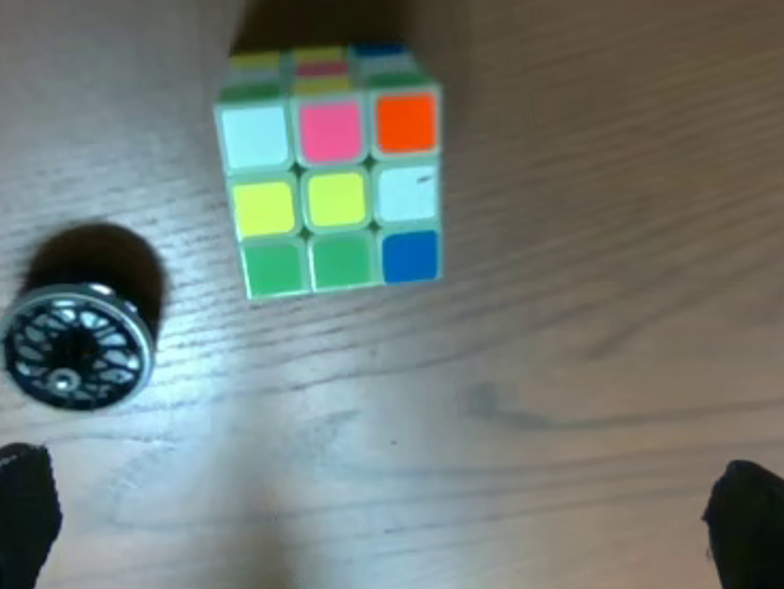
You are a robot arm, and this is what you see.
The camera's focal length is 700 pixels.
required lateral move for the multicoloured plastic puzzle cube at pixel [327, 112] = left
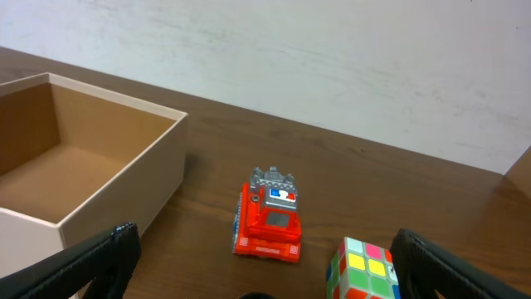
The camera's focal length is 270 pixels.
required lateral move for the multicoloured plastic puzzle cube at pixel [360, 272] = right
